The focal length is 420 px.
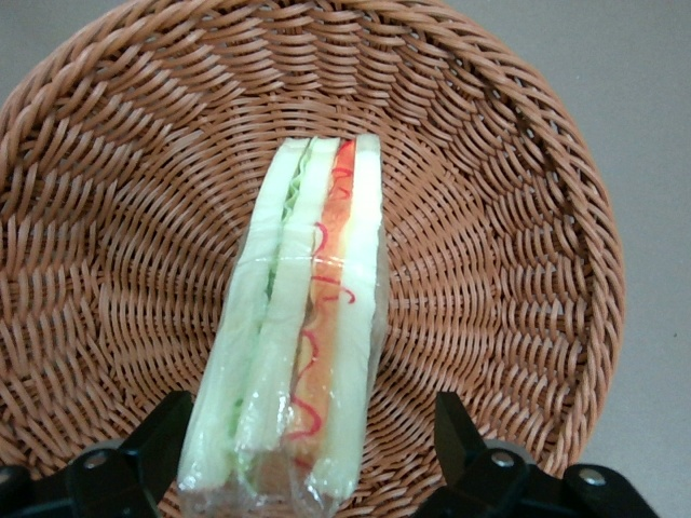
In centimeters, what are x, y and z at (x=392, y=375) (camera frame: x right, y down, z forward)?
(2.5, 6.1, 23.3)

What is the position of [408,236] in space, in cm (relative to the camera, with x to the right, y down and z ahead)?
(3.2, -1.5, 22.0)

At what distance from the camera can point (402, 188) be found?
219 millimetres

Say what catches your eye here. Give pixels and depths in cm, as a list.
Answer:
- sandwich [307, 323]: 13.3 cm

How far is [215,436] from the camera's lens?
0.11 metres

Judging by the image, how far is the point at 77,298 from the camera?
21.4 cm

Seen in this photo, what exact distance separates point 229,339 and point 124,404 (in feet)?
0.46

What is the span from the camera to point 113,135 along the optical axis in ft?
0.64

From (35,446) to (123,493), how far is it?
0.484 feet

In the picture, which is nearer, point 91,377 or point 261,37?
point 261,37

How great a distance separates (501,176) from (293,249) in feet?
0.38

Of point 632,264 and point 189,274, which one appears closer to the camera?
point 189,274

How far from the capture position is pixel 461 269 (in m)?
0.23

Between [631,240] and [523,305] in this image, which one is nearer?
[523,305]

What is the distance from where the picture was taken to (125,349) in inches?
8.81

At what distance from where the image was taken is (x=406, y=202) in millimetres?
218

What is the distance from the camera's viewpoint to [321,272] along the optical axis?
0.469 feet

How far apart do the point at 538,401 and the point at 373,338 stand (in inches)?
4.68
